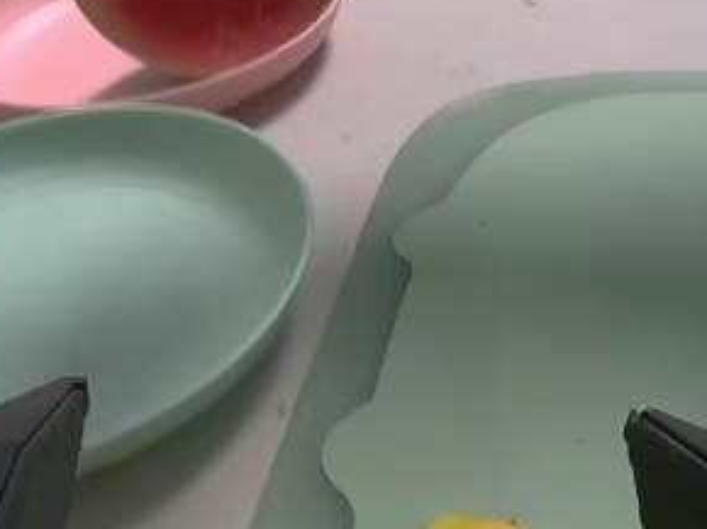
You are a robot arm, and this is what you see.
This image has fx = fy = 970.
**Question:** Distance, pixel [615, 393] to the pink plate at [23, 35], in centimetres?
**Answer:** Around 37.7 cm.

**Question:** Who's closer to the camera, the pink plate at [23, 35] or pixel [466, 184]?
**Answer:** Pixel [466, 184].

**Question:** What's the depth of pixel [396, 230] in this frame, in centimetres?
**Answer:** Around 35.0 cm.

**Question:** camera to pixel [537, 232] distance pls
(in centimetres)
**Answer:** Around 33.9 cm.

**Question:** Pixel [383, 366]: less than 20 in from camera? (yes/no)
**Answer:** Yes.

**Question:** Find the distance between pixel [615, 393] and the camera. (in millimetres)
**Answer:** Around 276 mm.

